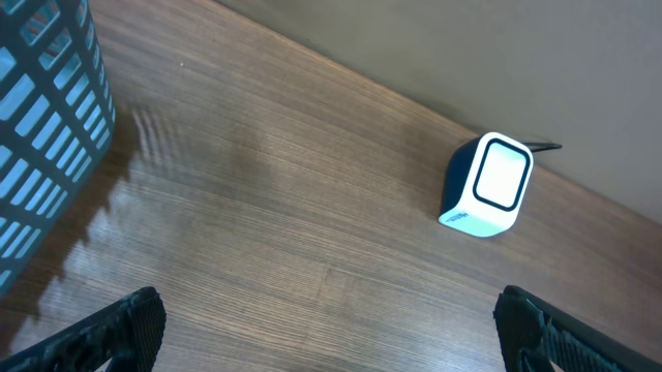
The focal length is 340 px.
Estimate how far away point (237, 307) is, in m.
0.36
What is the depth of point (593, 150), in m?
0.50
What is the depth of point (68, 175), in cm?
28.2
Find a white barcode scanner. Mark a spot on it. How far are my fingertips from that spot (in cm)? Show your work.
Where the fingertips would meet: at (328, 305), depth: about 9.5 cm
White barcode scanner: at (490, 166), depth: about 42.7 cm
Ahead = object depth - fingertip depth = 42.7 - 9.5 = 33.2 cm
Right of the fingertips: about 20.3 cm
Down from the fingertips: about -6.0 cm
Distance = sqrt(ahead^2 + right^2 + down^2) = sqrt(33.2^2 + 20.3^2 + (-6.0)^2) = 39.4 cm
